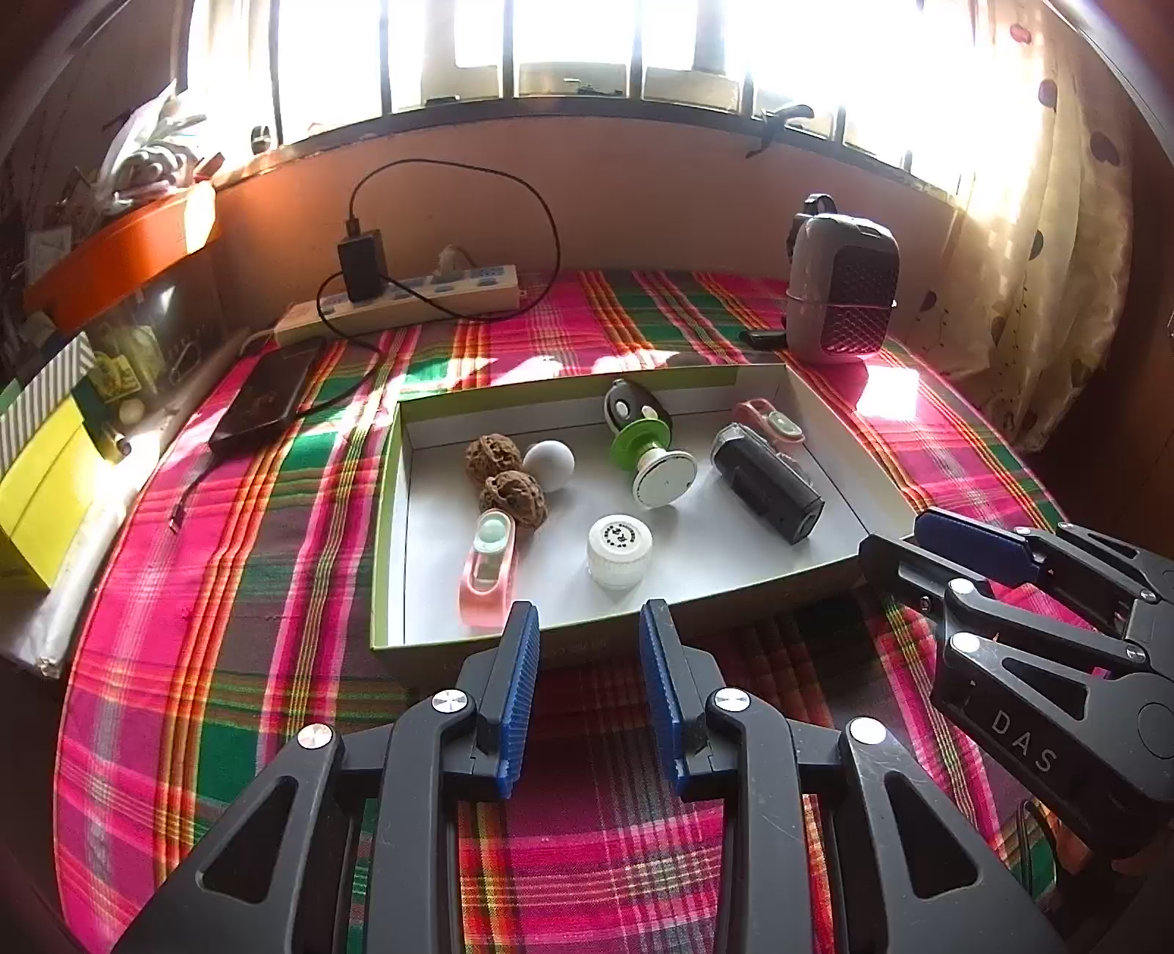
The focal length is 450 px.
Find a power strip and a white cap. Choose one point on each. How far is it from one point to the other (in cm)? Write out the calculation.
Power strip: pixel (483, 289), depth ~ 38.2 cm
White cap: pixel (617, 541), depth ~ 18.6 cm
Gap in the image plane ~ 23.9 cm
Depth gap = 38.2 - 18.6 = 19.6 cm
Total distance = sqrt(gap in the image plane**2 + depth gap**2) = sqrt(23.9**2 + 19.6**2) = 30.9 cm
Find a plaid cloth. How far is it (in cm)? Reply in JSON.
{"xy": [226, 634], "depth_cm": 16.3}
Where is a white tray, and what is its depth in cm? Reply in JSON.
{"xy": [719, 564], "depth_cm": 20.2}
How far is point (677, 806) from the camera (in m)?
0.129
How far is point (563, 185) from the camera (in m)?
0.422
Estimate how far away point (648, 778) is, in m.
0.137
